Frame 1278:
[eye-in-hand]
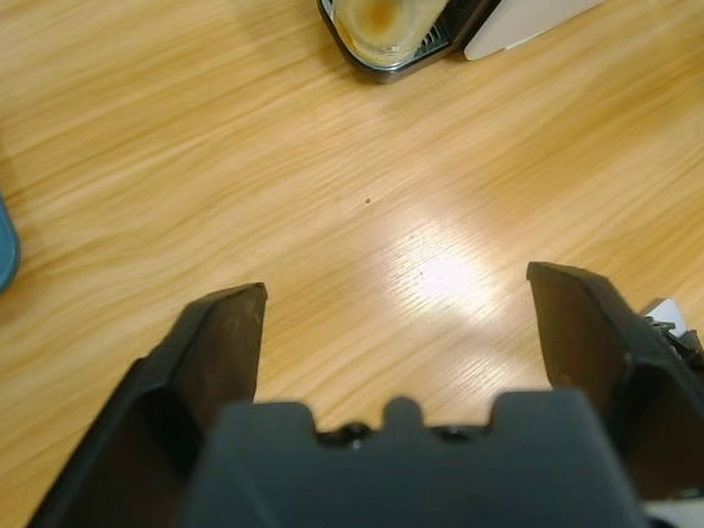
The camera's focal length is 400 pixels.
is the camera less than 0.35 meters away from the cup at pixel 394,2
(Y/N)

Y

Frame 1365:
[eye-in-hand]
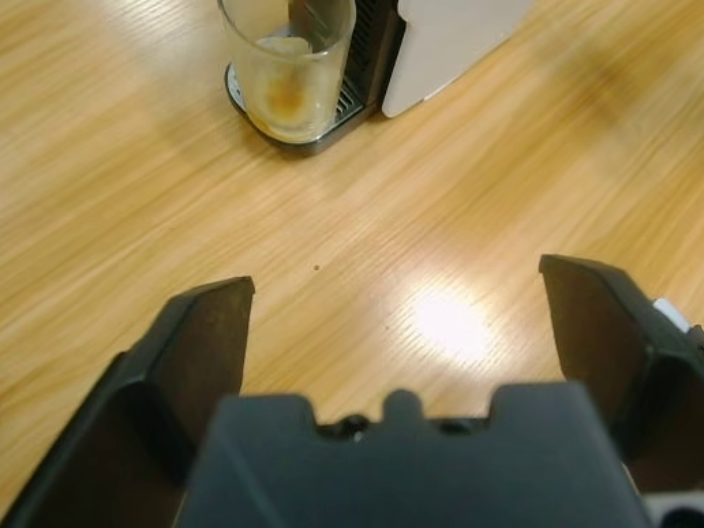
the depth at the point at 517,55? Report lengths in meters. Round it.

~0.39 meters

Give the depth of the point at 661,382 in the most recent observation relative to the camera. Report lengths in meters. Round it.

~0.07 meters

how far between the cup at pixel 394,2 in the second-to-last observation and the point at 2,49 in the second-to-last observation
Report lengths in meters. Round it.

~0.24 meters

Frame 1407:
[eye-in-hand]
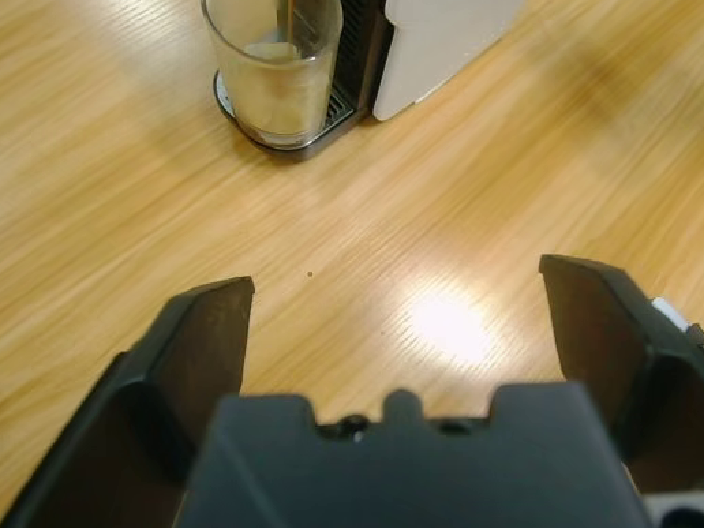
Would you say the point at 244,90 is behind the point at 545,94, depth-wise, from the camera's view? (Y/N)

N

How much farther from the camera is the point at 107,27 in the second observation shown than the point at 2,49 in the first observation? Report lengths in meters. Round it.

0.06 meters

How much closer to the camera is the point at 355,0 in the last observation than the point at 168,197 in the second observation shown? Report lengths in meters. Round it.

0.06 meters

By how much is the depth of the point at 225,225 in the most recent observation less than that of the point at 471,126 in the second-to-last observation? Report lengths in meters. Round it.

0.06 meters

